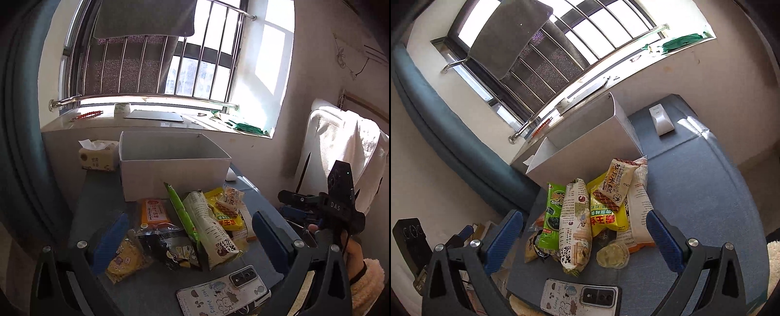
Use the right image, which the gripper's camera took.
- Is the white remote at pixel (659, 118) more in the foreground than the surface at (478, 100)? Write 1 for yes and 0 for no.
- 1
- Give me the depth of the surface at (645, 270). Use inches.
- 6.1 in
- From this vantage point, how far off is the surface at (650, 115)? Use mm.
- 399 mm
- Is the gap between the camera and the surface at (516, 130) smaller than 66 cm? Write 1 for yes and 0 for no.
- 0
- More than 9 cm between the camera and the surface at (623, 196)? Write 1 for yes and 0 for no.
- 1
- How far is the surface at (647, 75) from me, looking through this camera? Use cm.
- 38.3 cm
